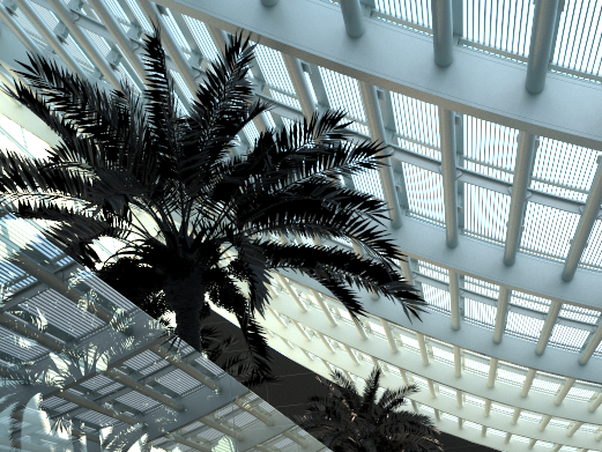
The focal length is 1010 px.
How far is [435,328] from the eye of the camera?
2229cm

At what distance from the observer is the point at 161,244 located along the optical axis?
10647mm

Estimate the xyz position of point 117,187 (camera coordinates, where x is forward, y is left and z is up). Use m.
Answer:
(9.54, 1.63, 0.31)

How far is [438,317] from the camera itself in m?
22.4

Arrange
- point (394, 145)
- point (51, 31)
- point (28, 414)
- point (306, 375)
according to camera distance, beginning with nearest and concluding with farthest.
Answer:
point (28, 414)
point (394, 145)
point (51, 31)
point (306, 375)

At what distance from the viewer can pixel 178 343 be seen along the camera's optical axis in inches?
238

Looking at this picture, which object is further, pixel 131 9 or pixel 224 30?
pixel 131 9

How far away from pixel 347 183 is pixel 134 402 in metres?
12.2

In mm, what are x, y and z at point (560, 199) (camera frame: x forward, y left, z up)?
(13436, -3381, 353)

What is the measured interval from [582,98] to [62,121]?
5360 millimetres

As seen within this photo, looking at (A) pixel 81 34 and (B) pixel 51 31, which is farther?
(B) pixel 51 31

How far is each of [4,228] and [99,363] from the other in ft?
3.14

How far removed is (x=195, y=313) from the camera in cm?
1106

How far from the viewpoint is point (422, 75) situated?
1082cm

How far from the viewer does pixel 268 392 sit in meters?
41.6

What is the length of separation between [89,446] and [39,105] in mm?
7561

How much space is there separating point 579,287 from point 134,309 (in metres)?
11.9

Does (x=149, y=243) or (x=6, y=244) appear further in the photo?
(x=149, y=243)

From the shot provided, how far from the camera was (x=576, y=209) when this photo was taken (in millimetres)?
13374

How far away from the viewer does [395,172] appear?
15473mm

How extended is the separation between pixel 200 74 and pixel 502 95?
5.40 meters

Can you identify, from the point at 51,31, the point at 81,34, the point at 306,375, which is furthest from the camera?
the point at 306,375

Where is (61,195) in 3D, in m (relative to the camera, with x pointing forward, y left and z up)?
(10.48, 2.34, 0.25)
